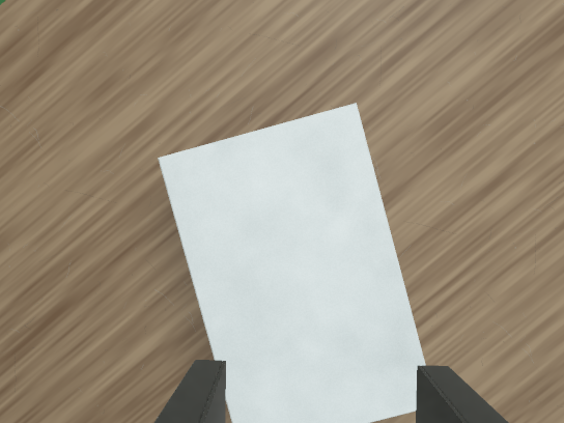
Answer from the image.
Query: How far would the fingers have to move in a straight line to touch the box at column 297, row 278? Tell me briefly.
Result: 112 mm.
Query: How much approach distance remains between the fingertips and the point at column 379, row 241? Tell me briefly.
Result: 112 mm from the fingertips.
Query: Is the point at column 379, row 241 on the left or right of the gripper as seen in the photo? Tell me briefly.
Result: right
Query: The point at column 379, row 241 relative to the end effector axis, up/down, as seen from the wrist camera? Tell me briefly.
Result: The point at column 379, row 241 is 28 mm up.
